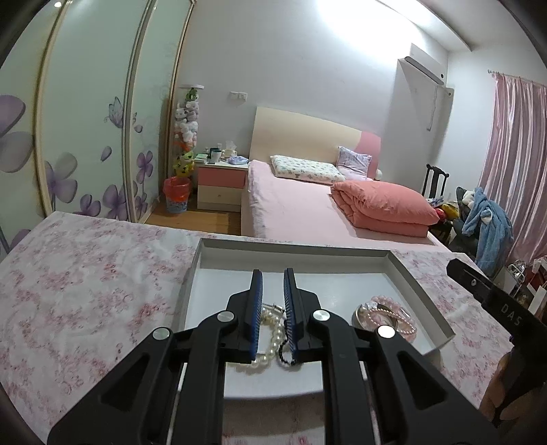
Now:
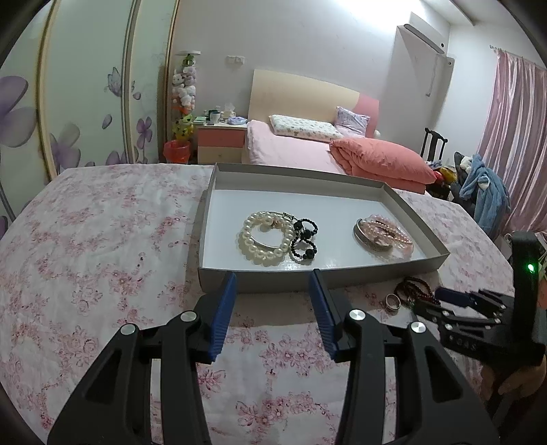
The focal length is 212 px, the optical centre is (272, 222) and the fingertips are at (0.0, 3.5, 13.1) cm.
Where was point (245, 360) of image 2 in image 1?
out of view
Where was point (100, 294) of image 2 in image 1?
[81, 380]
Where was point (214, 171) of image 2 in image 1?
[199, 246]
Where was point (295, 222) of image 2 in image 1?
[285, 318]
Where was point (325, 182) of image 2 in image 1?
[322, 257]
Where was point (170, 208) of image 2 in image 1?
[149, 291]
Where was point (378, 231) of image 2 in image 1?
[379, 320]
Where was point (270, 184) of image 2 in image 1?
[261, 260]
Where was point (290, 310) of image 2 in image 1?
[273, 420]
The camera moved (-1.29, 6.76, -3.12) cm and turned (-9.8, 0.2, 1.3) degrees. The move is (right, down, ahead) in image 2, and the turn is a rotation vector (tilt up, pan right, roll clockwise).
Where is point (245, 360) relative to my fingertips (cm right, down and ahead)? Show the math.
In image 1: out of view, so can't triangulate
Depth ≈ 13.4 cm
Right of the camera ≈ -2.1 cm
Down from the camera ≈ 10.4 cm
Offset = (right, down, depth) - fingertips = (-2.1, 10.4, 13.4) - (0.0, 3.5, 13.1) = (-2.1, 6.9, 0.3) cm
Between the fingers? no
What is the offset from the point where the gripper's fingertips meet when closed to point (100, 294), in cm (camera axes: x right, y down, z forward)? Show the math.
In image 1: (81, 380)
Lens distortion: too large to triangulate
Depth ≈ 14.2 cm
Right of the camera ≈ -16.4 cm
Down from the camera ≈ 6.8 cm
Offset = (right, down, depth) - fingertips = (-16.4, 6.8, 14.2) - (0.0, 3.5, 13.1) = (-16.4, 3.3, 1.1) cm
Between the fingers? no
